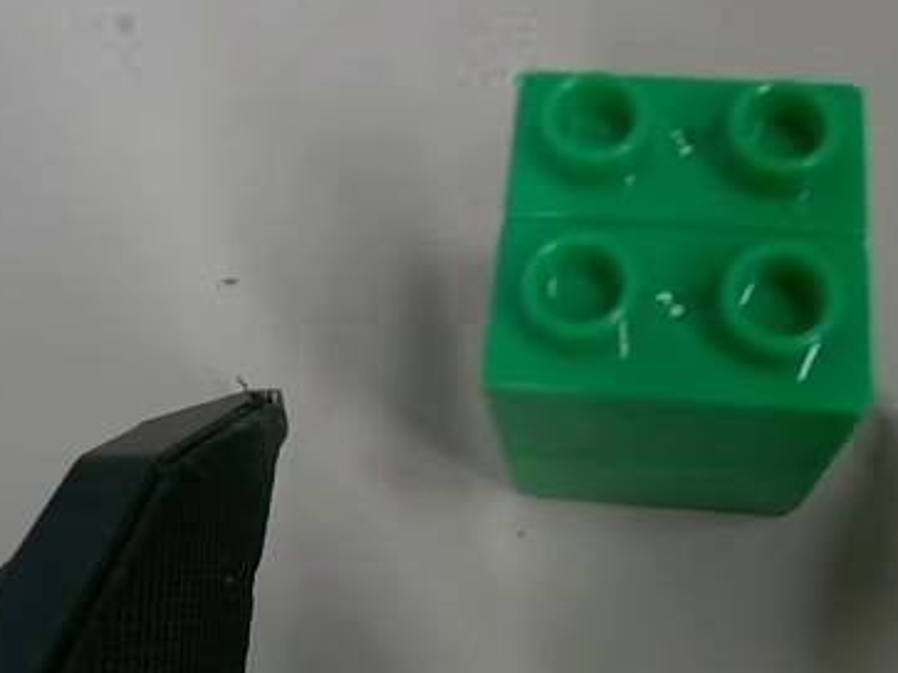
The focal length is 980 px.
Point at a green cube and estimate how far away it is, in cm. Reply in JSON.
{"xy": [676, 357], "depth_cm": 8.2}
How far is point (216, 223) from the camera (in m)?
0.13
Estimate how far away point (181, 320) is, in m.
0.12
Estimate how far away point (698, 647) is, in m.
0.10
